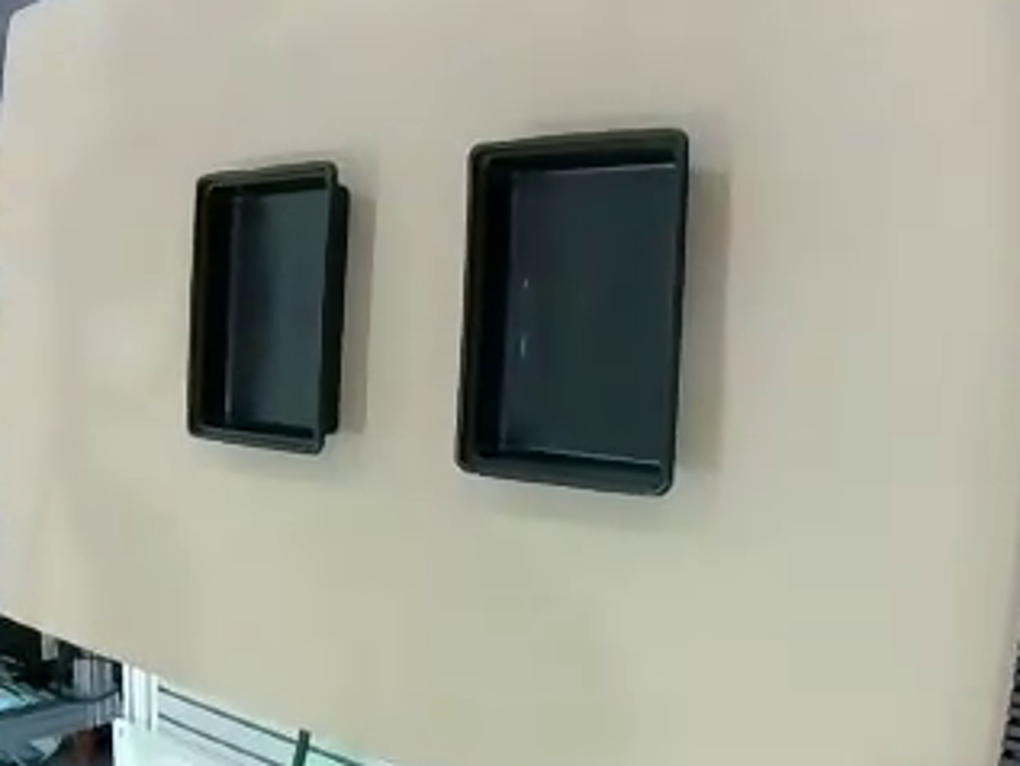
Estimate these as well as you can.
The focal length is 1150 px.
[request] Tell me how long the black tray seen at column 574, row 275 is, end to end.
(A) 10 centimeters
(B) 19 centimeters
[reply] (B)
